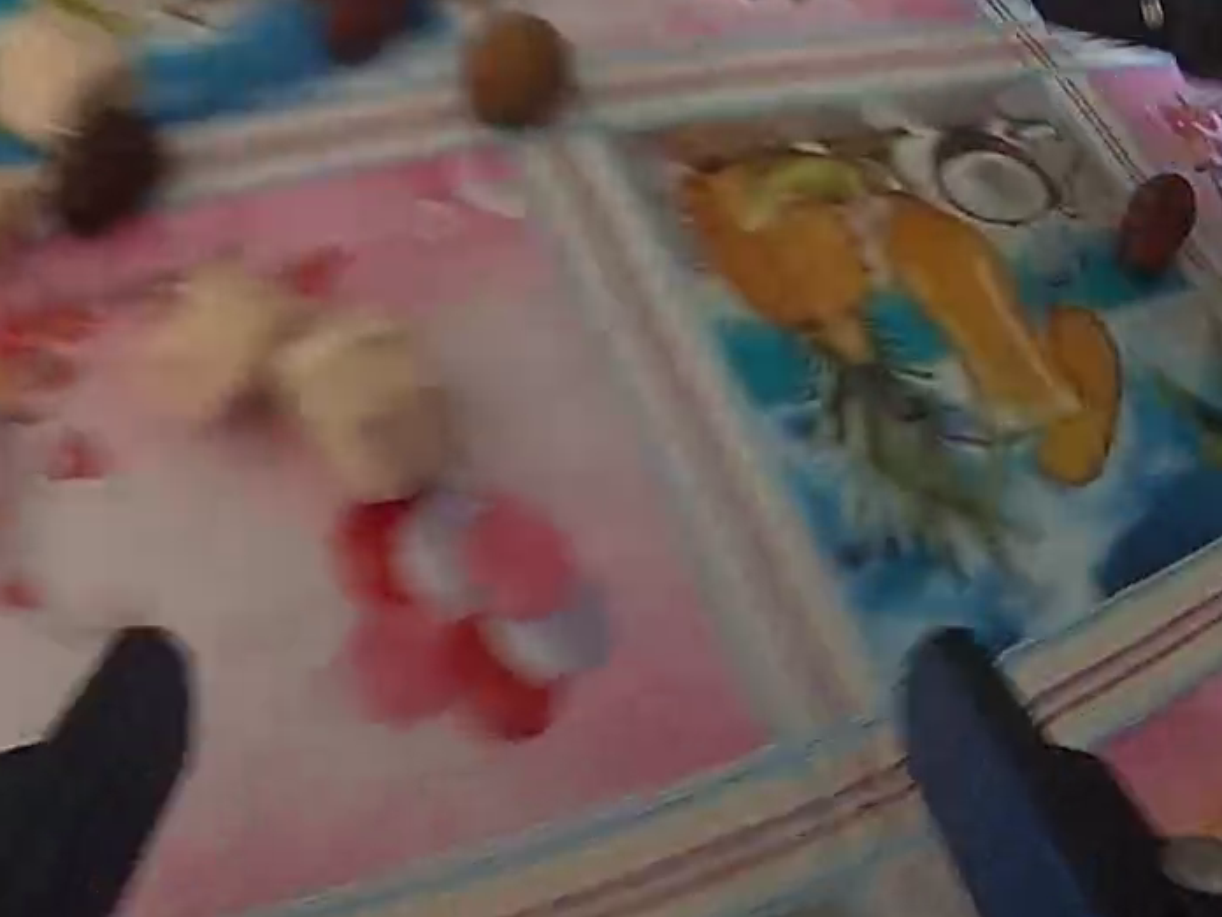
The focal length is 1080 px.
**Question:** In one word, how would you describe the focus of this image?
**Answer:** Blurry

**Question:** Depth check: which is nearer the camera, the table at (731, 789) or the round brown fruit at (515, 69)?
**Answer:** the table

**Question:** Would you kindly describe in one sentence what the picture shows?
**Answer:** Two dark gripper fingers are positioned over a surface with a colourful pink and blue printed pattern, on which several small brown and dark red rounded objects are scattered.

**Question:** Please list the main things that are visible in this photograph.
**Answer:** Patterned covering, small rounded brown and reddish objects, dark gripper fingers

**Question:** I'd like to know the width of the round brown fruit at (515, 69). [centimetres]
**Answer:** 2.2 centimeters

